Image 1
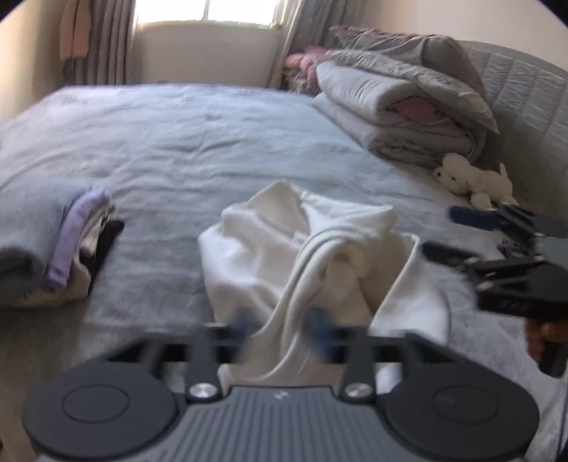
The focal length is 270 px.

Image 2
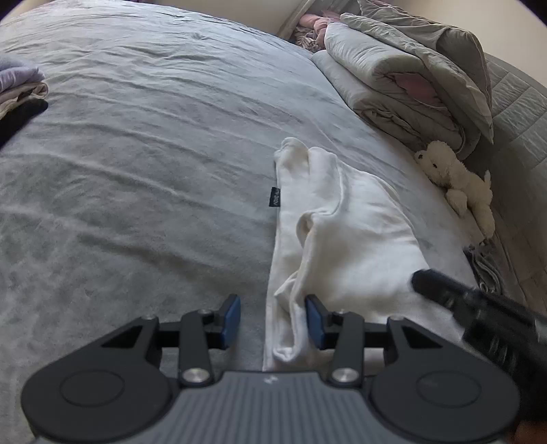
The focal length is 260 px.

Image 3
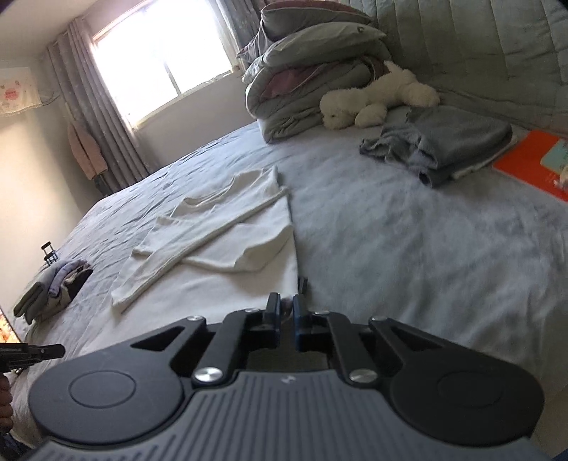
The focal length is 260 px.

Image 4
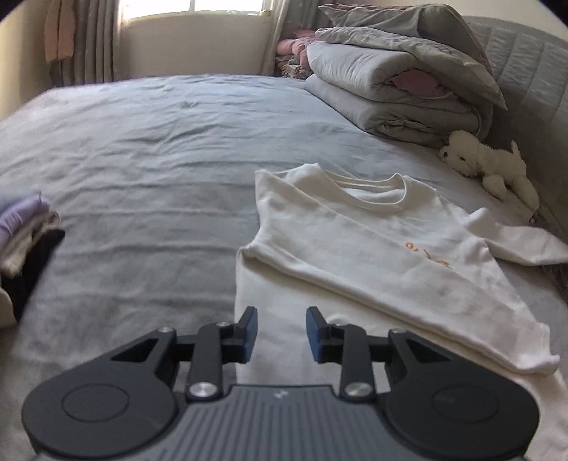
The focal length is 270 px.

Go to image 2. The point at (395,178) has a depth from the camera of 41.6 cm.
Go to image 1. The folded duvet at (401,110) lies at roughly 62.0 cm from the camera.
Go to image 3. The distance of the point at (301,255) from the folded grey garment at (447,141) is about 24.4 cm.
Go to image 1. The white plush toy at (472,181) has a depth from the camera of 56.2 cm.
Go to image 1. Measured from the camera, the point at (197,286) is 24.8 cm away.
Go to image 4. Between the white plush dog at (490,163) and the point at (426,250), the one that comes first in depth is the point at (426,250).
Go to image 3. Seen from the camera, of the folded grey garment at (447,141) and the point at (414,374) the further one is the folded grey garment at (447,141).
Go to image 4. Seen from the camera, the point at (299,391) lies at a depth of 6.0 cm.
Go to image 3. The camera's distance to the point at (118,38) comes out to 178.9 cm.
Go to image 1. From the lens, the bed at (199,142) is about 52.8 cm away.
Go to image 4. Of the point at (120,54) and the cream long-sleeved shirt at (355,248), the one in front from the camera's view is the cream long-sleeved shirt at (355,248).
